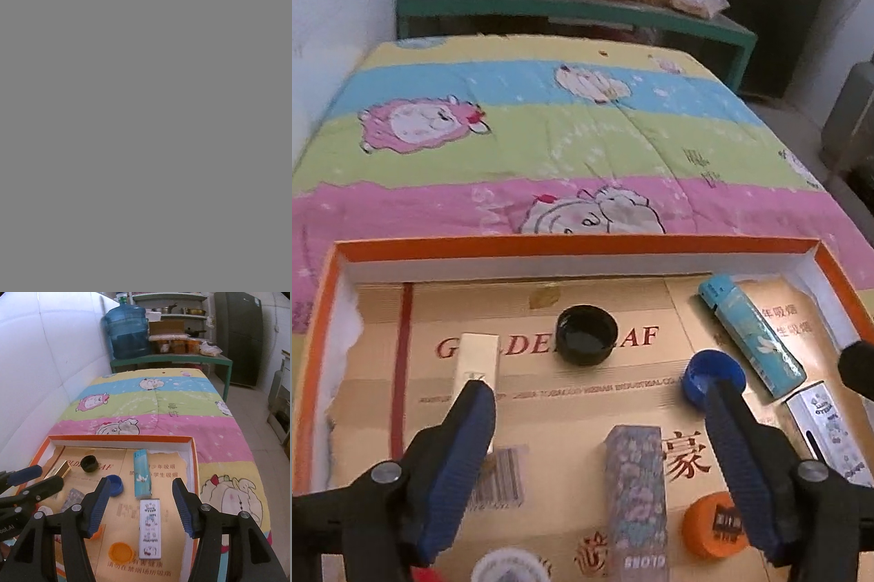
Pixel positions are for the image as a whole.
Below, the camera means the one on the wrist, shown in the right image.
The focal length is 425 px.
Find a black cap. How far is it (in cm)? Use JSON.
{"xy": [584, 334], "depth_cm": 20.9}
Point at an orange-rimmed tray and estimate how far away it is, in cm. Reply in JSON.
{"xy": [572, 248], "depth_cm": 22.2}
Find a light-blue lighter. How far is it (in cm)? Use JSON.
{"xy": [752, 339], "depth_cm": 21.8}
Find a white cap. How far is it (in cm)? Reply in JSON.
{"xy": [509, 581], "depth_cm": 11.9}
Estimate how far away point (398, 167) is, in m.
0.285
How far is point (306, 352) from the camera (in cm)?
14.2
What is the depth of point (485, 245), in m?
0.207
